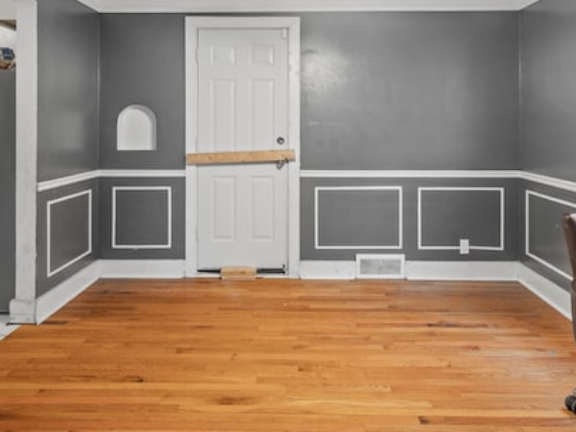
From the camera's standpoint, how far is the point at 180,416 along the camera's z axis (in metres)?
2.46

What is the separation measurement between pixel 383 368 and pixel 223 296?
1.68 metres

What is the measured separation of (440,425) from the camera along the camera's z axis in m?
2.36

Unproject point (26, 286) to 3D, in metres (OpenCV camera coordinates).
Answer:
(-1.73, 0.46, 3.65)

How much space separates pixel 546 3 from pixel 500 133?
109 cm

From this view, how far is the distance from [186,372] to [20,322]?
143cm

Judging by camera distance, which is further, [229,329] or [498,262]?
[498,262]

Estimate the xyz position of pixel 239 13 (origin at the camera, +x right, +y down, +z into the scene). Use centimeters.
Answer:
(-42, -175, 456)

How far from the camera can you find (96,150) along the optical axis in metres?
4.66

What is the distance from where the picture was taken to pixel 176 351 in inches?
126

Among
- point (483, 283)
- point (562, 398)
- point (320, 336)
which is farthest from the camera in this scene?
point (483, 283)

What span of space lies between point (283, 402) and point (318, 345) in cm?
72

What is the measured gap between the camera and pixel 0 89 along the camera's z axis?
3.55 metres

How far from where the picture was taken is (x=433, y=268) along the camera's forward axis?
4703 mm

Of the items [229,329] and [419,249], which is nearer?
[229,329]

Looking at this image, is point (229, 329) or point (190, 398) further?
point (229, 329)

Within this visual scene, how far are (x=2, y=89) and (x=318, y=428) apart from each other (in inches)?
115

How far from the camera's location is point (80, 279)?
4.40m

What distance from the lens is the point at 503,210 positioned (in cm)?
462

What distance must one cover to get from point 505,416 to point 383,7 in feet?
11.0

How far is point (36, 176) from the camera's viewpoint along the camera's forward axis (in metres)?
3.62

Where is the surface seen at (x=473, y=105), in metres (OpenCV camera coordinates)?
(1.60, -0.95, 4.54)

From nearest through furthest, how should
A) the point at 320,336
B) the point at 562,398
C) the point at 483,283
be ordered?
the point at 562,398 < the point at 320,336 < the point at 483,283
